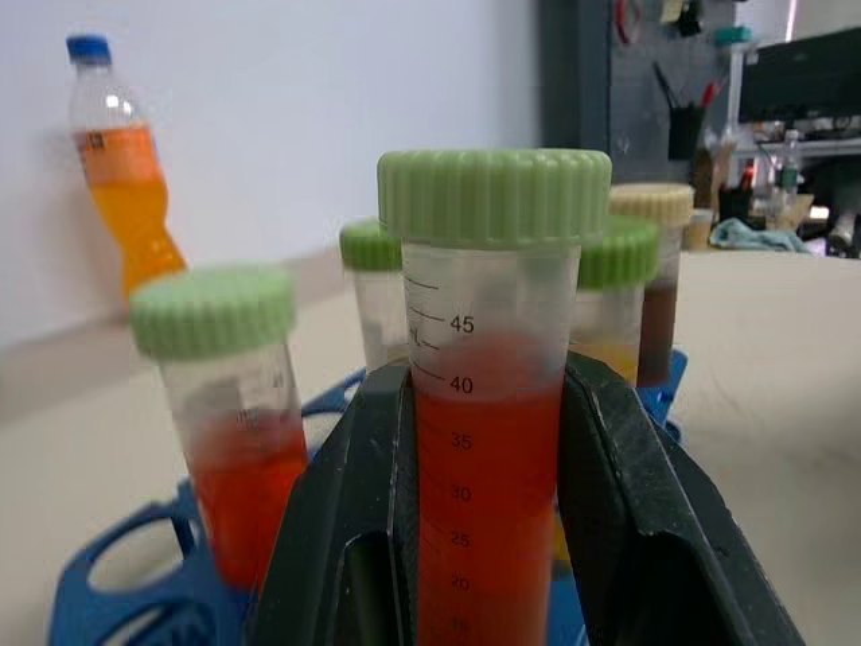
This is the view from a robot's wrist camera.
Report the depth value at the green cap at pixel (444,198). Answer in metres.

0.066 m

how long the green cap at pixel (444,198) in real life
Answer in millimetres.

31 mm

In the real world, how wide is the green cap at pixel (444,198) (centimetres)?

1.2 cm

